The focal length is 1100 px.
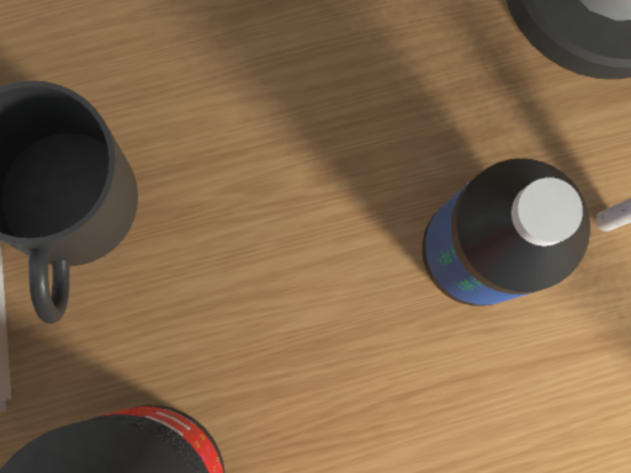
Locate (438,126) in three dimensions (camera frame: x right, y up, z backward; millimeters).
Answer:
(76, 68, -680)

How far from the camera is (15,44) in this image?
67.1 cm

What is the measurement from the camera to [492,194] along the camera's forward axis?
0.541 metres

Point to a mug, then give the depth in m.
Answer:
(43, 182), 0.658 m

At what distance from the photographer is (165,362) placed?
2.141 ft

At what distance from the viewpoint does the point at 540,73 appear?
0.688 meters

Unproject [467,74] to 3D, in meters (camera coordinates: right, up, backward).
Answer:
(0.094, 0.101, -0.685)

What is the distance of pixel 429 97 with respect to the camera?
0.682 m

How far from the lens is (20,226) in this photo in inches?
25.73

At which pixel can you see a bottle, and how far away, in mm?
(507, 234), 530 mm

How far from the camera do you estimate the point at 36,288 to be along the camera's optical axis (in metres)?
0.559

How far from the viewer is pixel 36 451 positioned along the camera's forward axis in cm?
40.7
